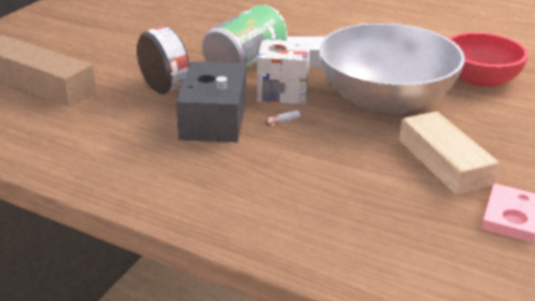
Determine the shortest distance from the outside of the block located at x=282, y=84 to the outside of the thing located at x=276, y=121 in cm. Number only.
3.2
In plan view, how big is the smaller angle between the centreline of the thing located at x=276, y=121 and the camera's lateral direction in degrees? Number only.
27
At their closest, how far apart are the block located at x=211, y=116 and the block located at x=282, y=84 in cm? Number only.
1.5
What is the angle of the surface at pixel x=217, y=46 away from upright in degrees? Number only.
0
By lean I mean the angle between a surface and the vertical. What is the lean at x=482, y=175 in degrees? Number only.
1
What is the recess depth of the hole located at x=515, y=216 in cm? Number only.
0.8
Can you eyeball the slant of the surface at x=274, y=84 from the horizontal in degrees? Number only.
90
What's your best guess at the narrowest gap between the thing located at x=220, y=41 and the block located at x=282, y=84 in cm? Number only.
1.4
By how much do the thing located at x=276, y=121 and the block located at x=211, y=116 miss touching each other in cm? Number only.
2.9
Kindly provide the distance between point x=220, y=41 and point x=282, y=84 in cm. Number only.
10.9
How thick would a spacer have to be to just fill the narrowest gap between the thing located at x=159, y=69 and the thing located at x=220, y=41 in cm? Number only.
5.1
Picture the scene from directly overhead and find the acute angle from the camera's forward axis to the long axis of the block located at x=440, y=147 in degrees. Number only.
22
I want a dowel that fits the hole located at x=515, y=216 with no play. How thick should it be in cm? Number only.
2.4
